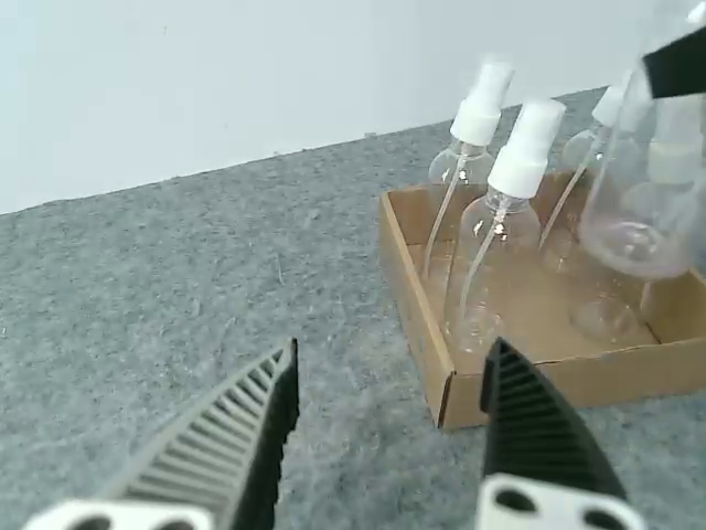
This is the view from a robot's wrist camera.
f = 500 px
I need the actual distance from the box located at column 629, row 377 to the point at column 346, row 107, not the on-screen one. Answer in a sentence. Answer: I'd say 424 millimetres.
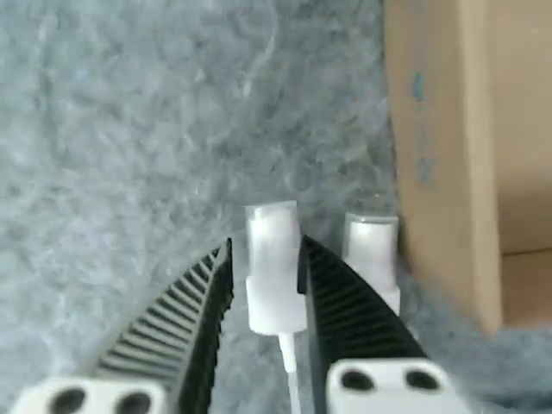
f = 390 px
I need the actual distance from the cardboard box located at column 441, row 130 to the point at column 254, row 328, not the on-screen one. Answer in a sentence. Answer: I'd say 81 millimetres.
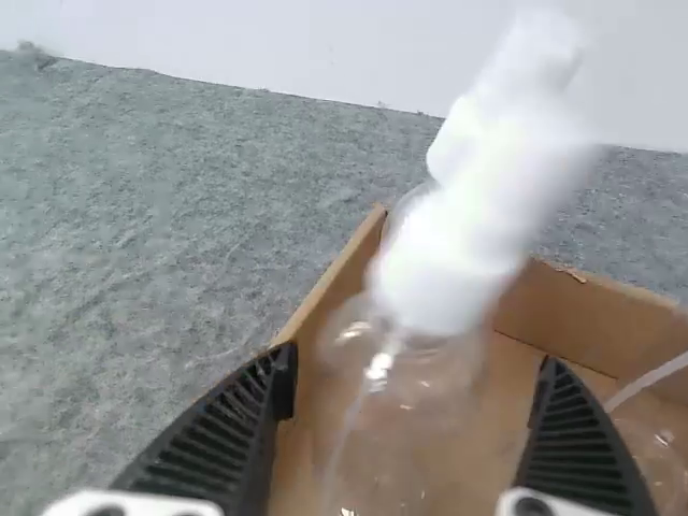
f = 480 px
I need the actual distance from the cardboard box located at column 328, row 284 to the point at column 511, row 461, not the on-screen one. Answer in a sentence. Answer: I'd say 99 millimetres.
